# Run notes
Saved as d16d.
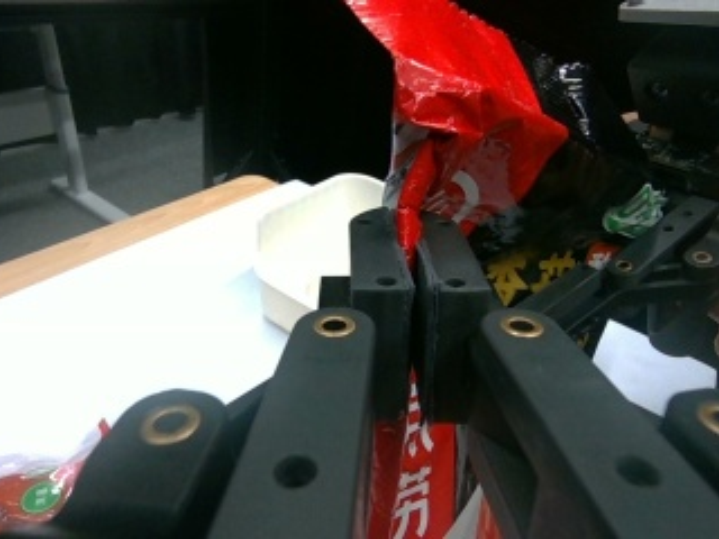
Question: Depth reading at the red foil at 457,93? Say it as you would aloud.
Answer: ninety-four millimetres

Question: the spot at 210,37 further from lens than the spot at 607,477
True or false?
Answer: true

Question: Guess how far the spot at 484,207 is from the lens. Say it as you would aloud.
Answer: one hundred twenty-four millimetres

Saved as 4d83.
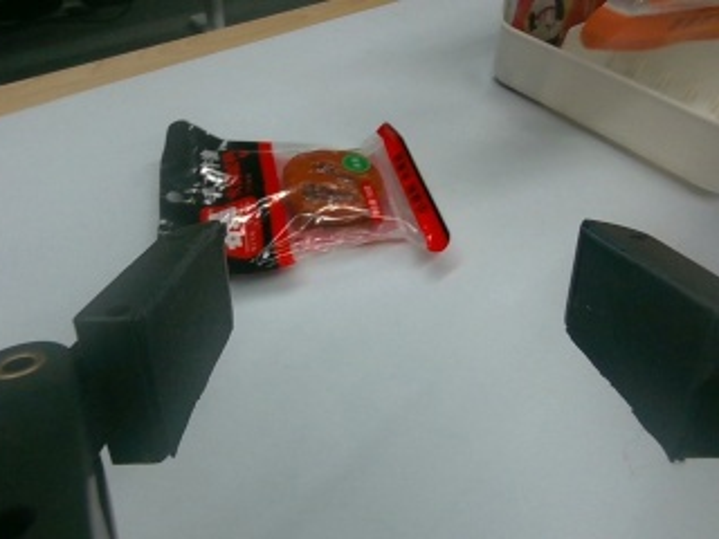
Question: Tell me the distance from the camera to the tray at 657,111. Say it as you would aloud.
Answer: three hundred twenty-seven millimetres

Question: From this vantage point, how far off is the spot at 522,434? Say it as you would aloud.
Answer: two hundred fifteen millimetres

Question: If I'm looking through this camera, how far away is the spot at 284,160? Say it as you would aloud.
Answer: two hundred ninety-seven millimetres

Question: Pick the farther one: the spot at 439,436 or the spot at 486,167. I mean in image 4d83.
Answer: the spot at 486,167

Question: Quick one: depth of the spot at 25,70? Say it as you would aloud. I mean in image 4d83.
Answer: one thousand five hundred thirty-eight millimetres

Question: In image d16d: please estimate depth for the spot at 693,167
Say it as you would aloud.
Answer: one hundred seventy-four millimetres

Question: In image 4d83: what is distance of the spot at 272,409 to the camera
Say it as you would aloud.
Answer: two hundred twelve millimetres

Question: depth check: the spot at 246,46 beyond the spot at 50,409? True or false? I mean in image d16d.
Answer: true

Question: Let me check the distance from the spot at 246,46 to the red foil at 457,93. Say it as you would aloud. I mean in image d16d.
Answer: one thousand four hundred forty-three millimetres

